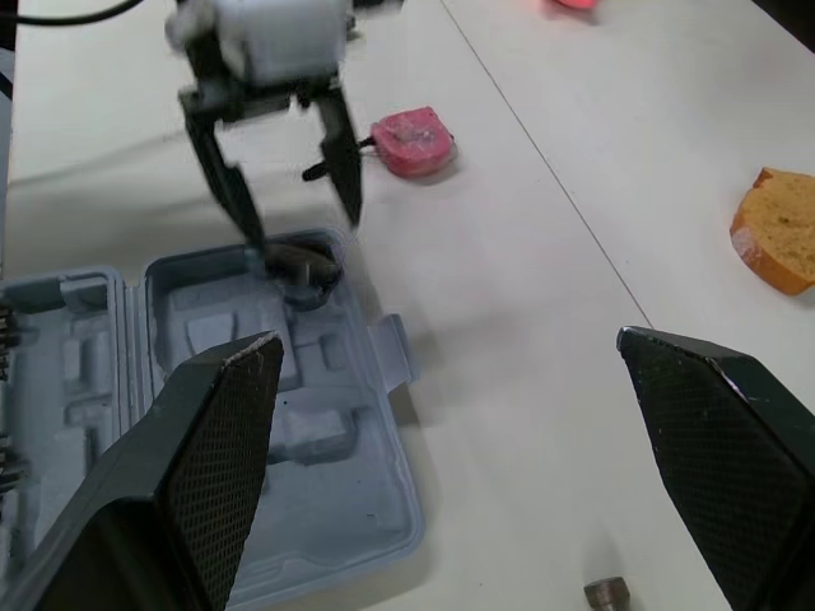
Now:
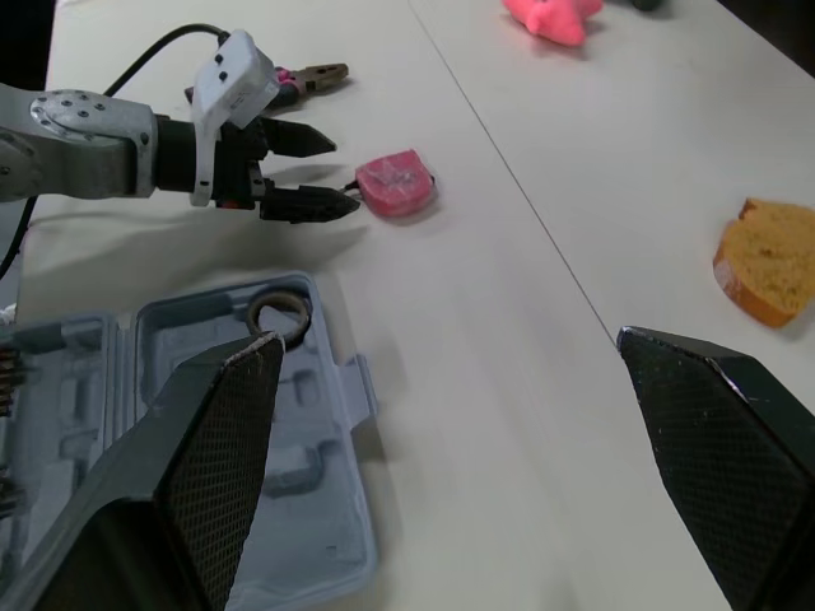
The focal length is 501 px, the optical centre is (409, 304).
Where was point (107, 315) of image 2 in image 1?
[112, 270]
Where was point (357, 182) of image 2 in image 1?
[373, 138]
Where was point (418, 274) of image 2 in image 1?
[441, 235]
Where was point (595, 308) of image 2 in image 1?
[620, 273]
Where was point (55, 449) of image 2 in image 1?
[60, 417]
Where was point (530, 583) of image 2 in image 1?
[574, 547]
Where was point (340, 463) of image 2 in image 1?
[376, 430]
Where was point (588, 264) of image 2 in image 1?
[611, 229]
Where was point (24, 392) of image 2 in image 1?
[21, 355]
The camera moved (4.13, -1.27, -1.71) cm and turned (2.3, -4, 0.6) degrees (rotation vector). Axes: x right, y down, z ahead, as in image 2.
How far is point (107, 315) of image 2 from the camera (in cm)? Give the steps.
In image 1: (112, 270)
Lens distortion: small
Corrected for the turn = (112, 270) rotated by (-2.3, 4, -0.6) degrees = (158, 294)
Shift in x = 158 - 107 = 51 px
Pixels from centre = 158 - 409 = -251 px
Depth = (focal length * move right - pixels from centre * move ahead) / shift = (501 * 4.13 - (-251) * (-1.71)) / 51 = (2069.13 - 429.21) / 51 = 1639.92 / 51 = 32.2 cm
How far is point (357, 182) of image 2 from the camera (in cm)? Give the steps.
In image 1: (373, 138)
Lens distortion: small
Corrected for the turn = (373, 138) rotated by (-2.3, 4, -0.6) degrees = (407, 161)
Shift in x = 407 - 357 = 50 px
Pixels from centre = 407 - 409 = -2 px
Depth = (focal length * move right - pixels from centre * move ahead) / shift = (501 * 4.13 - (-2) * (-1.71)) / 50 = (2069.13 - 3.42) / 50 = 2065.71 / 50 = 41.3 cm
